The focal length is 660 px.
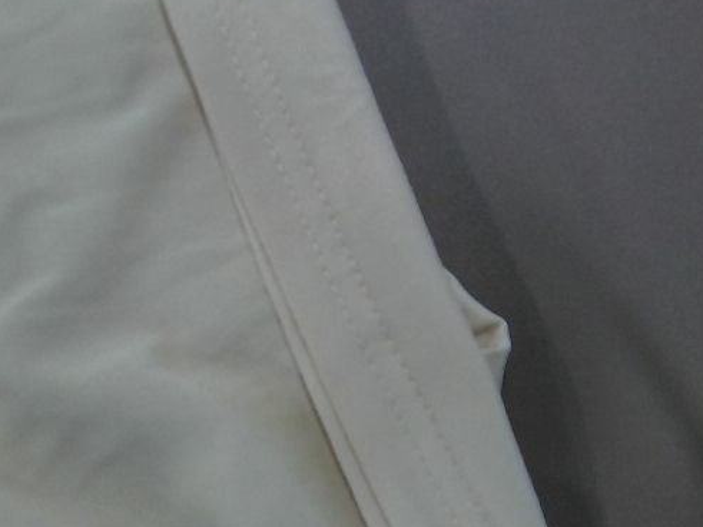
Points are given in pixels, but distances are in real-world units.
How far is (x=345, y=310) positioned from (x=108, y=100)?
0.08 meters

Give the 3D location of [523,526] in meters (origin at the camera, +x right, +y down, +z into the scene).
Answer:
(0.039, 0.060, 0.147)

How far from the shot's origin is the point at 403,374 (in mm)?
153

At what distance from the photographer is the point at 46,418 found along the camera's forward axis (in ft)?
0.53

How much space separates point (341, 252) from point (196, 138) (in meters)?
0.04

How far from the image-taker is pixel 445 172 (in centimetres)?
16.7

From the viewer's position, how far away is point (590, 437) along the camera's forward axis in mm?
160

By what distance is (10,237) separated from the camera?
0.534 ft

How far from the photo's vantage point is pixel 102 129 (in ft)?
0.54

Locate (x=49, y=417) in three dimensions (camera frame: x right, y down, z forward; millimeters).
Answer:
(-72, 37, 161)

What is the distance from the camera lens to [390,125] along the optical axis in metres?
0.17

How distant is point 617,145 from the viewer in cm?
16.3

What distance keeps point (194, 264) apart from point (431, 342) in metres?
0.06

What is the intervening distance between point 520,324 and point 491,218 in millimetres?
28

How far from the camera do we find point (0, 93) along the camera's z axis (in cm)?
16.8

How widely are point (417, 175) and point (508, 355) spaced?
0.05 metres

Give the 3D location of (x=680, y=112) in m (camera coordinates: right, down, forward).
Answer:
(0.082, -0.037, 0.162)

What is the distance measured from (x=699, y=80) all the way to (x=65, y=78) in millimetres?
156
